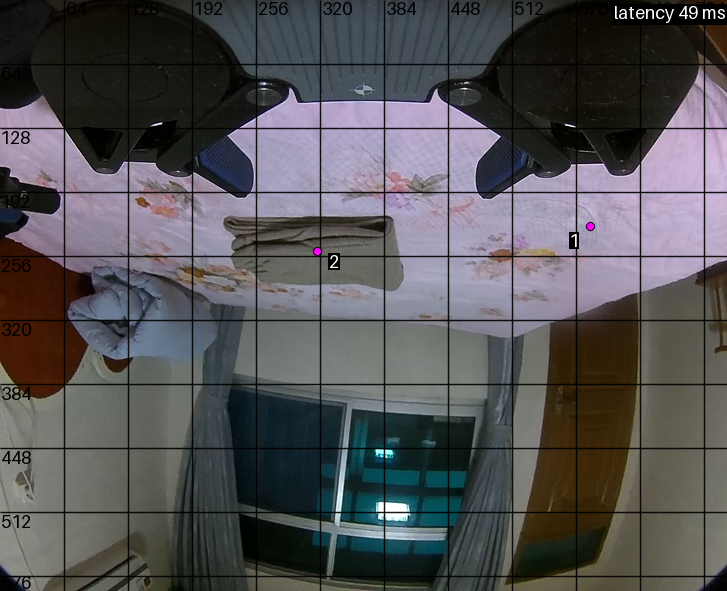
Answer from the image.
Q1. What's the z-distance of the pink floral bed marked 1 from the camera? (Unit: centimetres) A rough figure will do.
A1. Around 41 cm.

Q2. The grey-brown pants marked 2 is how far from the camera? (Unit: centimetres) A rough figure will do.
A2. The depth is 53 cm.

